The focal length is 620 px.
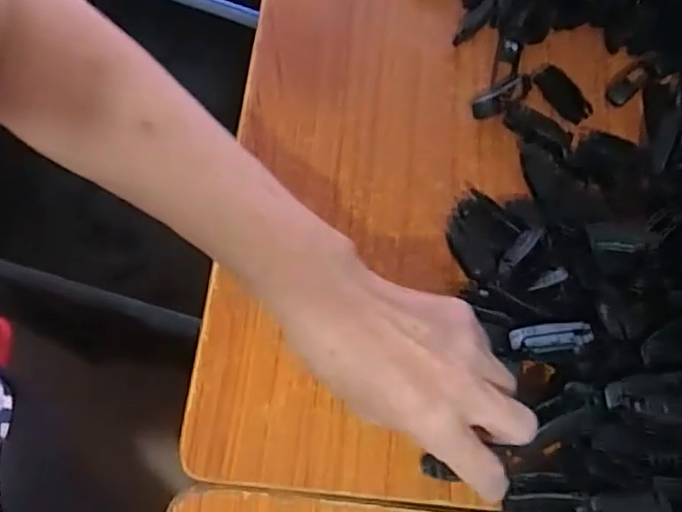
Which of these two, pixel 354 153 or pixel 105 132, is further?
pixel 354 153

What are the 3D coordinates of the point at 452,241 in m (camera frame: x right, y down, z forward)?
(0.075, -0.010, 0.415)

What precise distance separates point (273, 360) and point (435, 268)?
0.400ft

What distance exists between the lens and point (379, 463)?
36.1cm

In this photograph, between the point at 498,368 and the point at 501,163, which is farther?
the point at 501,163

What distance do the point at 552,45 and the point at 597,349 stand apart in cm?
26.2

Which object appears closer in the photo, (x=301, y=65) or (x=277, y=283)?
(x=277, y=283)

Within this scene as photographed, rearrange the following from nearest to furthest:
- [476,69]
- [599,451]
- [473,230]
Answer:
1. [599,451]
2. [473,230]
3. [476,69]

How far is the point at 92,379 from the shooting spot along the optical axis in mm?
879

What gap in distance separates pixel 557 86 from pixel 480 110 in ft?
0.247

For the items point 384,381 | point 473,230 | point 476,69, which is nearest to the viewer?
point 384,381

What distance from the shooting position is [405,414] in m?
0.291

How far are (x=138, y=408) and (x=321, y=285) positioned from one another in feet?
2.223

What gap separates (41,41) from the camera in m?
0.287

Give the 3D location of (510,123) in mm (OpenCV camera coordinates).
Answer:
(127, -99, 459)

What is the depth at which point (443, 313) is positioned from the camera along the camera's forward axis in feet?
1.020

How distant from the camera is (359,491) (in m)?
0.354

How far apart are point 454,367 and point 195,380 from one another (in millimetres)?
156

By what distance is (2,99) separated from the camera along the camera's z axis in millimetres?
289

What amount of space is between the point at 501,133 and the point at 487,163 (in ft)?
0.102

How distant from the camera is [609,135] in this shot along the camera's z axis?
45.6 cm

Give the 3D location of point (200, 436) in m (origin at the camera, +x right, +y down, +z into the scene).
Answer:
(-0.080, 0.103, 0.351)

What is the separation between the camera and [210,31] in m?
0.802
